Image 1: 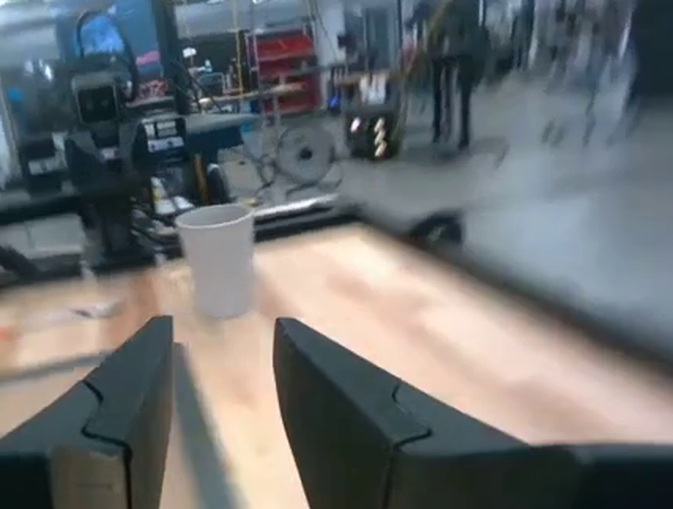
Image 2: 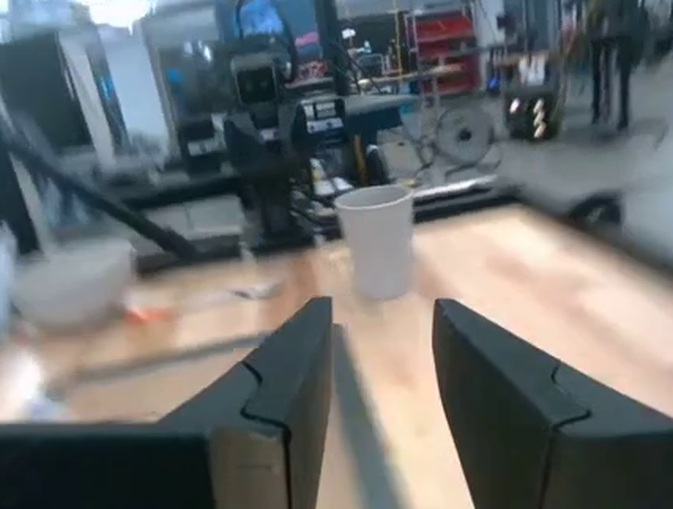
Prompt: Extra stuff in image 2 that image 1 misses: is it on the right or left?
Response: left

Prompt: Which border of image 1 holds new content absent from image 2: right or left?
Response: right

